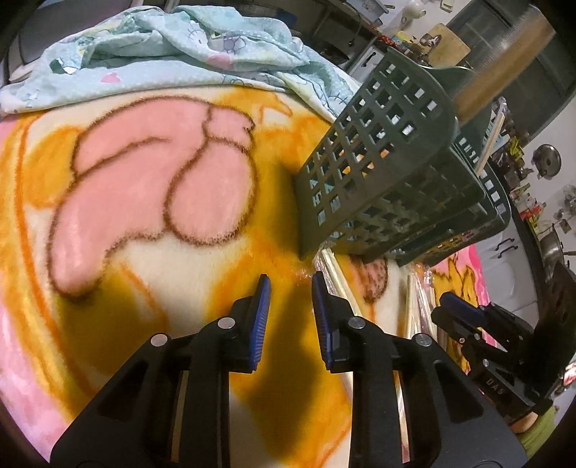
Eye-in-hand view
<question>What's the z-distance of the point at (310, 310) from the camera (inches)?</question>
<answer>4.9 inches</answer>
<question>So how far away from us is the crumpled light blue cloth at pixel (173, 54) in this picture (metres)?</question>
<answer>0.162 metres</answer>
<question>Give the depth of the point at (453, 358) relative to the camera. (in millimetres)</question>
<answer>174 millimetres</answer>
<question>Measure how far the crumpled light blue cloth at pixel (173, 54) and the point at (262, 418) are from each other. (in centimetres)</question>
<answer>32.0 centimetres</answer>
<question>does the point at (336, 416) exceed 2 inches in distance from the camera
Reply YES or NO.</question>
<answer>YES</answer>
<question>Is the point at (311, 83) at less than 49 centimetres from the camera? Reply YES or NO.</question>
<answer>YES</answer>
